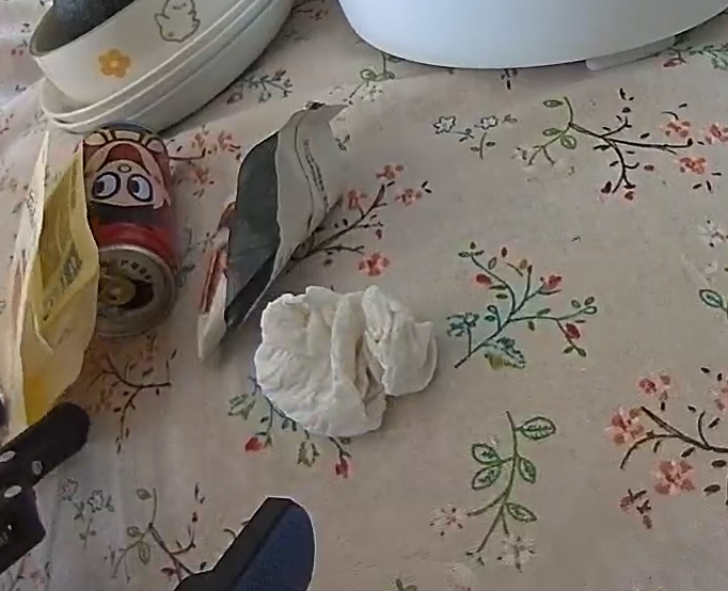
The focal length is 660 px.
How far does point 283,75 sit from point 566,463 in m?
0.25

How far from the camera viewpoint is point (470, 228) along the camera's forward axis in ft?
0.75

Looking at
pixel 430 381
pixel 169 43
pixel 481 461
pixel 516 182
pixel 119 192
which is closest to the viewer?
pixel 481 461

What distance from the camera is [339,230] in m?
0.25

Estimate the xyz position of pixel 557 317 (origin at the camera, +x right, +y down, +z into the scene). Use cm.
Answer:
(5.9, 0.7, 19.5)

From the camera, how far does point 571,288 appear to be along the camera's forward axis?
198 mm

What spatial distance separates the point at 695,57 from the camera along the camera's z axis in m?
0.23

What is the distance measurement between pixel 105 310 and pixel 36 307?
1.73 inches

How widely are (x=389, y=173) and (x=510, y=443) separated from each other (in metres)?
0.12

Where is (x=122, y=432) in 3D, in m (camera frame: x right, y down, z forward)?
(-0.098, 0.051, 0.244)

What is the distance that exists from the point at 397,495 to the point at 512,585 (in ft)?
0.14

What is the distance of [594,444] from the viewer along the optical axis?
6.64 inches

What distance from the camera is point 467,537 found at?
0.17 meters

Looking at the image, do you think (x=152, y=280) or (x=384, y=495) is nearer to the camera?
(x=384, y=495)

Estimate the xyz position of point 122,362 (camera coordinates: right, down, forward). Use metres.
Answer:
(-0.104, 0.026, 0.265)

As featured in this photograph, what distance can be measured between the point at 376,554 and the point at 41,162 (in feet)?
0.63

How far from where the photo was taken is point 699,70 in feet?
0.75

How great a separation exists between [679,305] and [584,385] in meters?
0.04

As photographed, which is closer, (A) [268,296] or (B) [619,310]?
(B) [619,310]

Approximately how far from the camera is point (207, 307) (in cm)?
23.5

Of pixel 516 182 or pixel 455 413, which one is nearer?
pixel 455 413

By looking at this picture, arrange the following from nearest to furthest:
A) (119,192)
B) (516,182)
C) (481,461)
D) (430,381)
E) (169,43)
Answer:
1. (481,461)
2. (430,381)
3. (516,182)
4. (119,192)
5. (169,43)

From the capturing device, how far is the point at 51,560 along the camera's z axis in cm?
22.7
